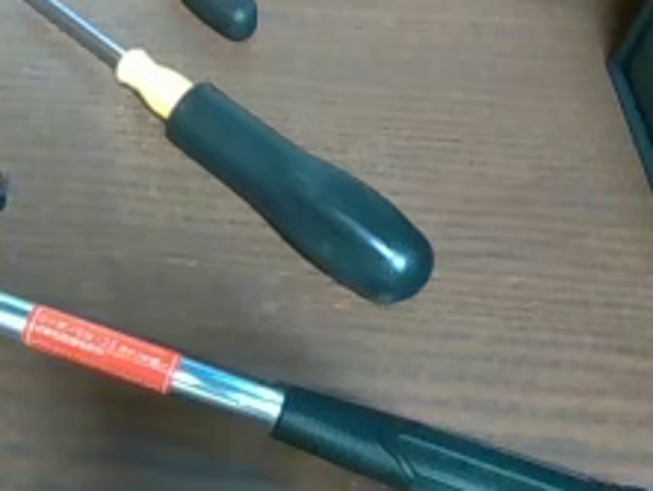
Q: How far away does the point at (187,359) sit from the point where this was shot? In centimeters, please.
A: about 21.2 cm
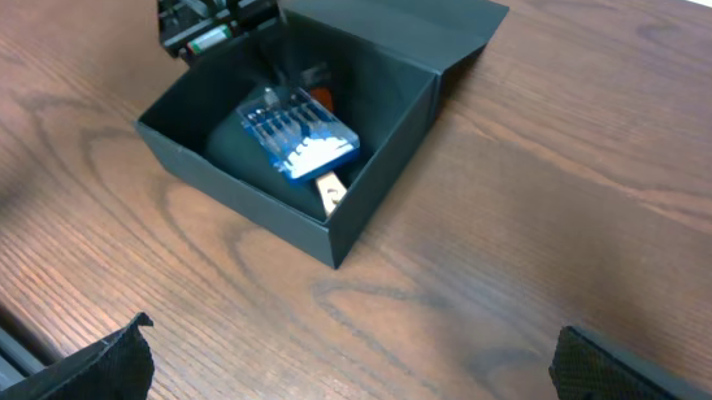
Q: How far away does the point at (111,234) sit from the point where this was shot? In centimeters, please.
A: about 38.3 cm
